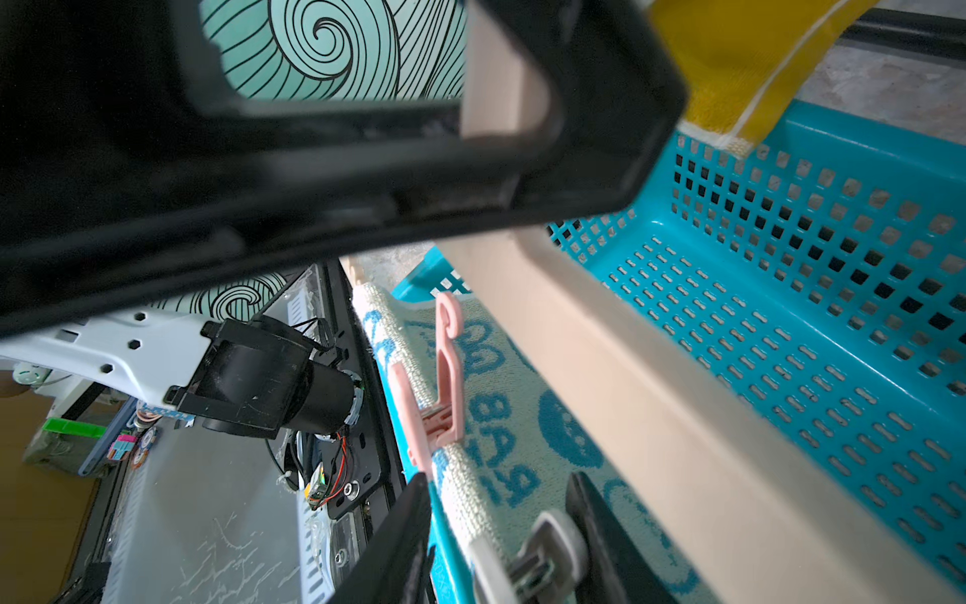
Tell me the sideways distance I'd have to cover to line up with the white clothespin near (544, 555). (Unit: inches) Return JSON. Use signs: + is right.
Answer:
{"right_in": 0.4}
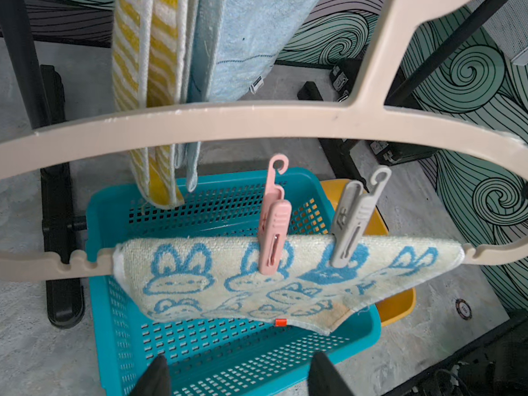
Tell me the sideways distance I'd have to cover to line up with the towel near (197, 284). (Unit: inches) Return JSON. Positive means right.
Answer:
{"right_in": -1.1}
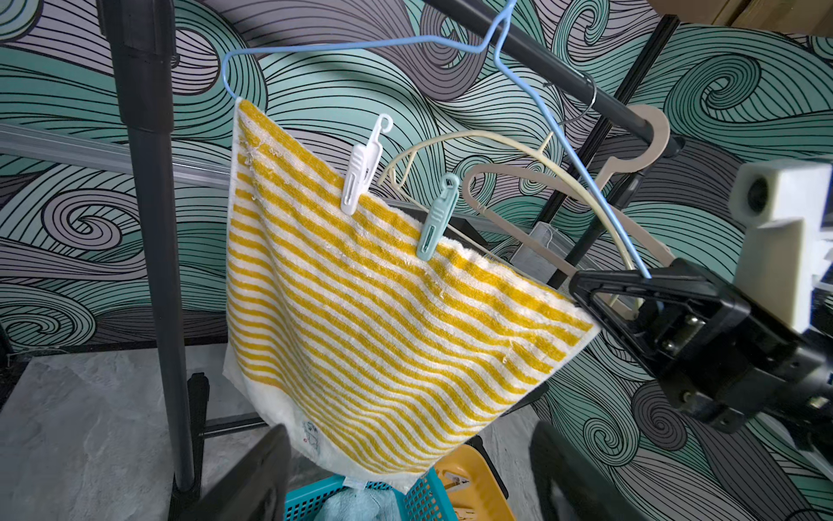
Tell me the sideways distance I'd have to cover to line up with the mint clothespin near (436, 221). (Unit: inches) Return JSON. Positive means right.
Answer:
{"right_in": 0.8}
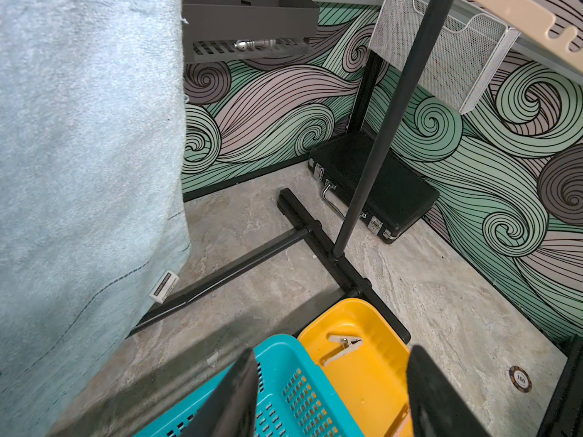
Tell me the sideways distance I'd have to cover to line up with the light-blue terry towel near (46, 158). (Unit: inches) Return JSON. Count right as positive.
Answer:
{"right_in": -5.8}
